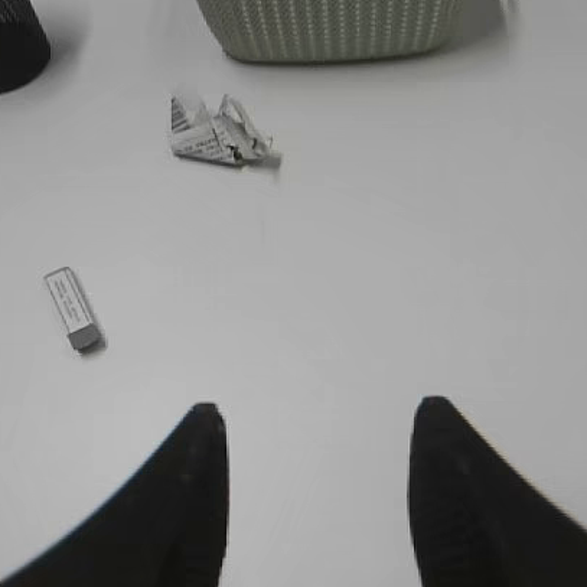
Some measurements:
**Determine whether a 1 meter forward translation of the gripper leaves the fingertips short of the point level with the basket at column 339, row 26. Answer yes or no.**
No

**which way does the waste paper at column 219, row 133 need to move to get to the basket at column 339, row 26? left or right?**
right

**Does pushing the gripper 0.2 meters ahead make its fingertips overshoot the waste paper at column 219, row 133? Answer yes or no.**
No

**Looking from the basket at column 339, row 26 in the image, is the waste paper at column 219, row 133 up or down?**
down

